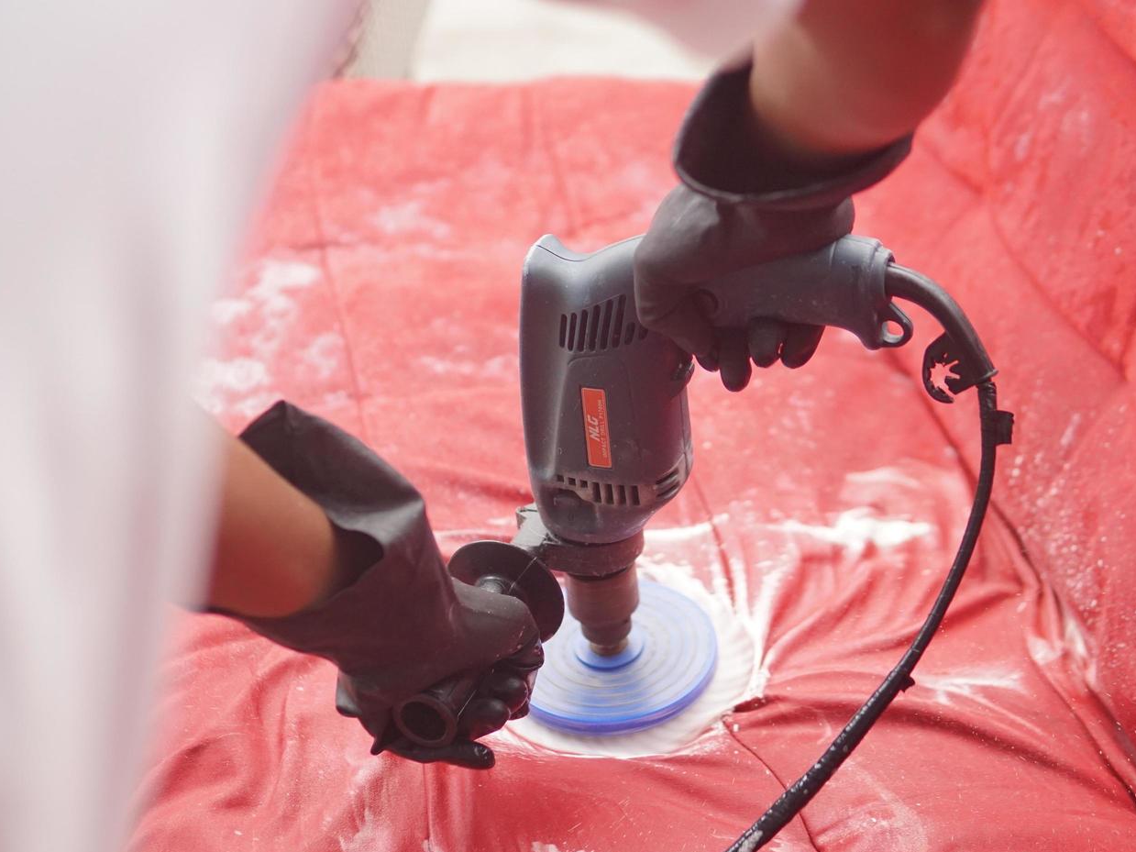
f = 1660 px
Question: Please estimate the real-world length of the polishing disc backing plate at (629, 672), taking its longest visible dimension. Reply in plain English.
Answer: I'd guess 126 mm.

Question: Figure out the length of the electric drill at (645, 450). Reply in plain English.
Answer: Looks like 373 mm.

